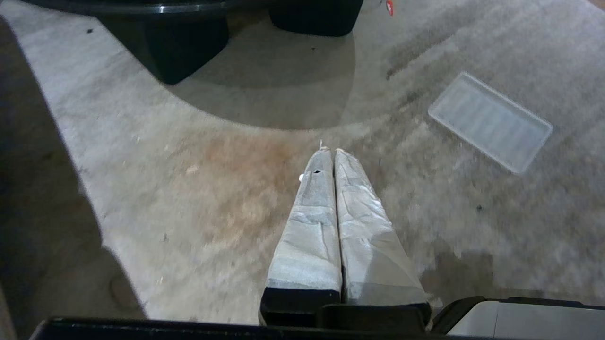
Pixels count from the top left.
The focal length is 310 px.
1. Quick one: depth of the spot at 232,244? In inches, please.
~26.7 inches
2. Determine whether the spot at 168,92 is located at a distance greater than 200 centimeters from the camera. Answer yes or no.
no
